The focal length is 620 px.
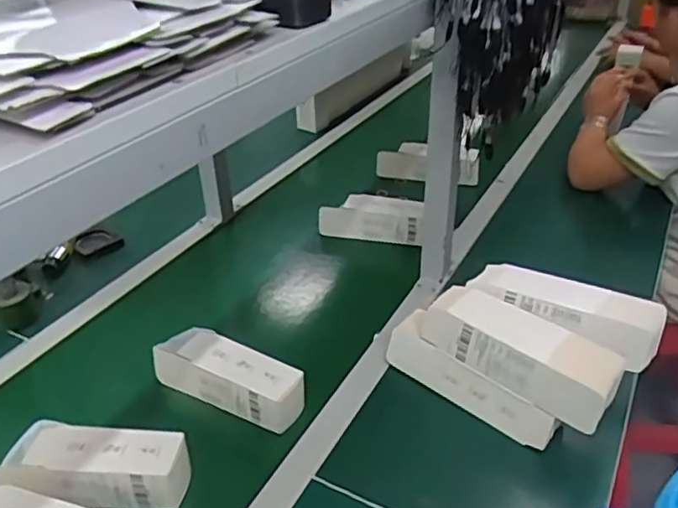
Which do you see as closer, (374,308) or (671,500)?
(671,500)

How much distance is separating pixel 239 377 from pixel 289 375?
2.47 inches

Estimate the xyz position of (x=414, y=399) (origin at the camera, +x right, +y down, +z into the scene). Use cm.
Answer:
(10.2, 19.5, 83.2)

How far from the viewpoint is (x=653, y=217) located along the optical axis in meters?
1.316

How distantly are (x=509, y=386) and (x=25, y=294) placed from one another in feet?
2.392

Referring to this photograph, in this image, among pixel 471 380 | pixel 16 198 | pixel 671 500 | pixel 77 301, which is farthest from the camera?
pixel 77 301

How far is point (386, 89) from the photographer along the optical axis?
1.739m

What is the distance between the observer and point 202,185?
1.168 meters

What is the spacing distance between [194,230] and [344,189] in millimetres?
364

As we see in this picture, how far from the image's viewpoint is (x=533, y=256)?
133.7 centimetres

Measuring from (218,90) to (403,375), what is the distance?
19.88 inches

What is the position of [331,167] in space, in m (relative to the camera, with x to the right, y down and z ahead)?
(-0.016, -0.194, 1.381)

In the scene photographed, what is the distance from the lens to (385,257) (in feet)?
3.750

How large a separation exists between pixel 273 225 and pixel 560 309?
2.031 ft

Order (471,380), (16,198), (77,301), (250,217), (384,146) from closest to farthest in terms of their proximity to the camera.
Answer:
(16,198) → (471,380) → (77,301) → (250,217) → (384,146)

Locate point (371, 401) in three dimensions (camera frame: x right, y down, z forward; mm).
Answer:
(45, 203, 858)

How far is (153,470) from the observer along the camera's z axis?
2.155 ft

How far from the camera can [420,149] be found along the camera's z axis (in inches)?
53.10

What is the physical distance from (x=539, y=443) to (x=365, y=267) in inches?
19.93

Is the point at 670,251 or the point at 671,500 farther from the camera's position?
the point at 670,251

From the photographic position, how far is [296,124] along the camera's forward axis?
1.630 m

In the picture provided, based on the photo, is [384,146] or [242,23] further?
[384,146]

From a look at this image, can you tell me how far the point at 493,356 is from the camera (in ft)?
2.437
